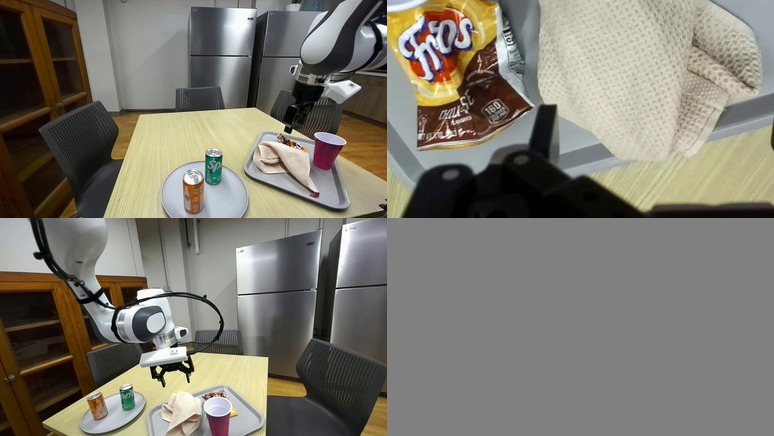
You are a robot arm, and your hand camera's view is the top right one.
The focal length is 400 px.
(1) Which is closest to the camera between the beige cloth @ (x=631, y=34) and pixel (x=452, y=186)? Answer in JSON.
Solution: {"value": "pixel (x=452, y=186)"}
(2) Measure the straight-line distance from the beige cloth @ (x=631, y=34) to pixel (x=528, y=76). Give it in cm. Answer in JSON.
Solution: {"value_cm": 13.4}
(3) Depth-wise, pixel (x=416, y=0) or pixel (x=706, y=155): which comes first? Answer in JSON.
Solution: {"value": "pixel (x=416, y=0)"}
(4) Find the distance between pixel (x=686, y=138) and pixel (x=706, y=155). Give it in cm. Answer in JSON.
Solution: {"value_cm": 9.9}
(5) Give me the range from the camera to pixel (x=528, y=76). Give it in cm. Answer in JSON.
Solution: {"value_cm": 35.0}
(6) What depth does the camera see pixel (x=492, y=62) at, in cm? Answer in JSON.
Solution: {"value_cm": 32.5}
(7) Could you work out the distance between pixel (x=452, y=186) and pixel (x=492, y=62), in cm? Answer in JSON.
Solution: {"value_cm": 23.3}
